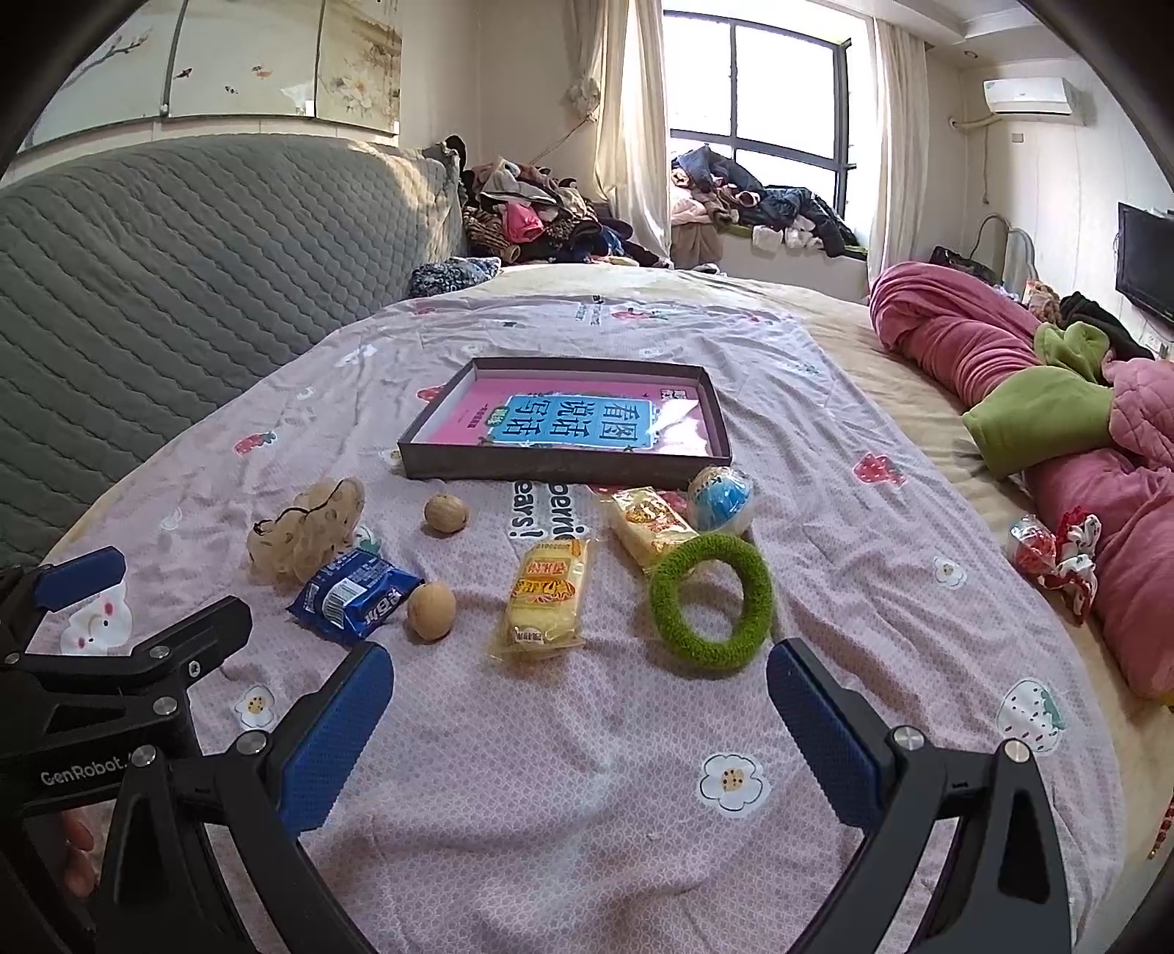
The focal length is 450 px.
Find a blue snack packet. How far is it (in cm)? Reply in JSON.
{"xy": [353, 595], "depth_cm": 24.6}
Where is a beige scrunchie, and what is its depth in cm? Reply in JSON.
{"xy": [309, 530], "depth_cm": 26.2}
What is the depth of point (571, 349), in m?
0.645
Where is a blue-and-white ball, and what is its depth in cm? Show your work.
Position in the image: (723, 500)
Edges: (688, 498), (752, 502)
Size in the image = sqrt((752 - 688)**2 + (502 - 498)**2) = 64 px
Physical size ~ 4.4 cm
Distance = focal length * physical size / size in the image = 450 * 4.4 / 64 = 30.9 cm
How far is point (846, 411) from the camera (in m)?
0.514
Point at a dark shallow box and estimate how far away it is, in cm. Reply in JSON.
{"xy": [566, 464], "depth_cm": 38.2}
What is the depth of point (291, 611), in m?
0.252
